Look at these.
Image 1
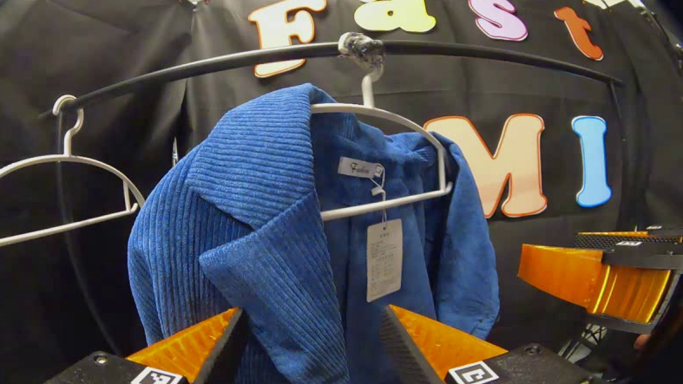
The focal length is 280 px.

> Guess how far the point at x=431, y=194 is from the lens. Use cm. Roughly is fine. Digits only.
27
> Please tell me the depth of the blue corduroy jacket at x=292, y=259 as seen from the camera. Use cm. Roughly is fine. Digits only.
14
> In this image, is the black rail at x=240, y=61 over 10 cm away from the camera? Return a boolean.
True
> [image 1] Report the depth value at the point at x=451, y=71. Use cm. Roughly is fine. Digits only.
60
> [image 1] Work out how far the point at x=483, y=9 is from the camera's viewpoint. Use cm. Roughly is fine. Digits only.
57
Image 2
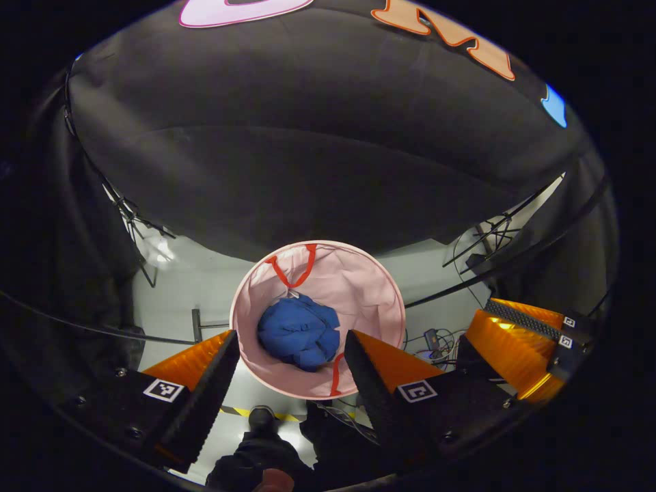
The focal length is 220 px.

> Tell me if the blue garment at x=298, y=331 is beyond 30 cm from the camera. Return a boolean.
True
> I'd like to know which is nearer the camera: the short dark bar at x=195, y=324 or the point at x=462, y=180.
point at x=462, y=180
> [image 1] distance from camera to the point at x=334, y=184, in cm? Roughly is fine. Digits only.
20
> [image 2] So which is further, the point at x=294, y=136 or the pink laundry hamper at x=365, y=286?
pink laundry hamper at x=365, y=286
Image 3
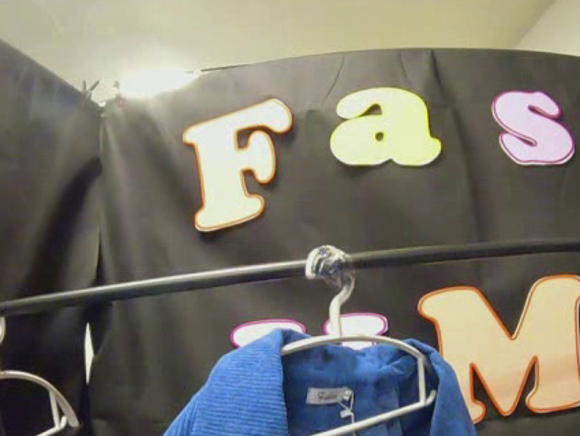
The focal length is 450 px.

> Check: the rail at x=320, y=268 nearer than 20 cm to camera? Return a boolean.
False
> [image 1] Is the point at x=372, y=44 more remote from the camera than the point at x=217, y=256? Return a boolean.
True
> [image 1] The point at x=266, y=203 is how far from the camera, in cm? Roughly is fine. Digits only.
13
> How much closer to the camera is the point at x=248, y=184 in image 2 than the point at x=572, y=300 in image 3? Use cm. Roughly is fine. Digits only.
17
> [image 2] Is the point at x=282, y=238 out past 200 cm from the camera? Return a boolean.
False
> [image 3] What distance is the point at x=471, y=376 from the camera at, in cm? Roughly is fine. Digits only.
68
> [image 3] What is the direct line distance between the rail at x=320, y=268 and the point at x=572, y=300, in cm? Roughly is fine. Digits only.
59
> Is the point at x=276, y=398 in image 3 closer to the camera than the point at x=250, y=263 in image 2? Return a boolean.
True
